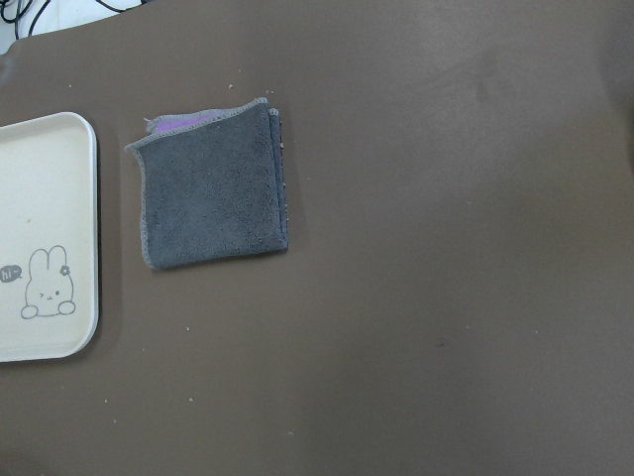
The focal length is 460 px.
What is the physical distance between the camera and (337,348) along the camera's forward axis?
33.9 cm

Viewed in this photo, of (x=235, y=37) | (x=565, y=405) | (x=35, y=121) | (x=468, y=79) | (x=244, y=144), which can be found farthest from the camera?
(x=35, y=121)

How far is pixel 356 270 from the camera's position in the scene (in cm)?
34.4

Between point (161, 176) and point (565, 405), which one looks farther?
point (161, 176)

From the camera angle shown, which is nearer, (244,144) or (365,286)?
(365,286)

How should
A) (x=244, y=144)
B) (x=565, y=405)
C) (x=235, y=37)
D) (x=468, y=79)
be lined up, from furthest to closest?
(x=235, y=37) > (x=244, y=144) > (x=468, y=79) > (x=565, y=405)

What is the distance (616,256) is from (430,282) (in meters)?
0.120

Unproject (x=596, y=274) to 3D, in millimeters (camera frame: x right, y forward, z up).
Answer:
(183, 301, -25)

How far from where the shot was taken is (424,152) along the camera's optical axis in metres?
0.343

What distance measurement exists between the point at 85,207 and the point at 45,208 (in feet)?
0.150

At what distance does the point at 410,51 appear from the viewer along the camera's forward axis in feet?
1.169

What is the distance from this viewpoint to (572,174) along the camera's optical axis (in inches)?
12.36

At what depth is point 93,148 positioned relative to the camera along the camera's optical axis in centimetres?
41.5

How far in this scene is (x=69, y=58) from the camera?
1.459 ft

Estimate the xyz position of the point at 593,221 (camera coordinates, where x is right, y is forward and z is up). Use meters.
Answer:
(0.185, 0.306, 0.010)

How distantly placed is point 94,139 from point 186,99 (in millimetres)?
95

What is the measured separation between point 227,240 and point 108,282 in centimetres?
12.0

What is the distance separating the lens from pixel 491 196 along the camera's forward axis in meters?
0.326

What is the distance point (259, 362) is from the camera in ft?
1.158

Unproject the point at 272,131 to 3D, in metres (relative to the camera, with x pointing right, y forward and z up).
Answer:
(-0.037, 0.371, 0.085)

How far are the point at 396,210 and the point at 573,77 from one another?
0.505 ft

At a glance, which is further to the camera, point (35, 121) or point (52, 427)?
point (35, 121)

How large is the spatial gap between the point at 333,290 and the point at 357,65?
0.587 feet
